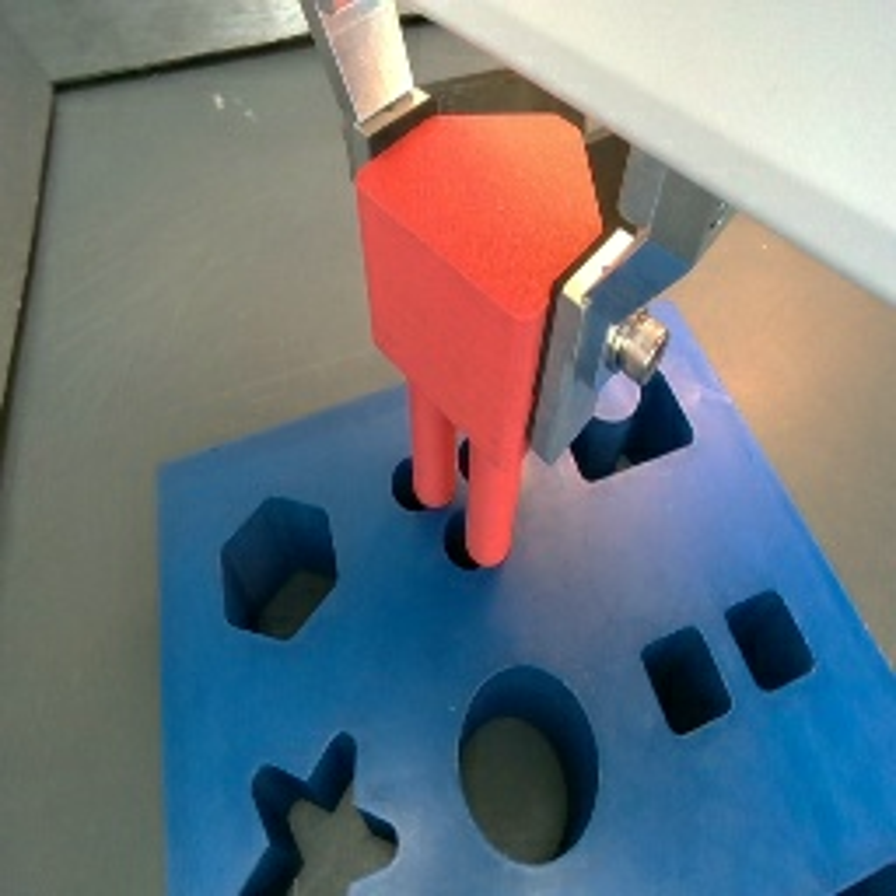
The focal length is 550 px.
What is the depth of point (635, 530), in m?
0.20
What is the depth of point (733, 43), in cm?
6.3
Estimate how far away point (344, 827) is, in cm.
20.0
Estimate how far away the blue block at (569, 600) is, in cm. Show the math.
True size ≈ 23.6 cm
Edges: (162, 600), (845, 600)
Apparent size = 845 − 162 = 683 px
Distance = focal length × true size ÷ apparent size = 550 × 23.6 ÷ 683 = 19.0 cm
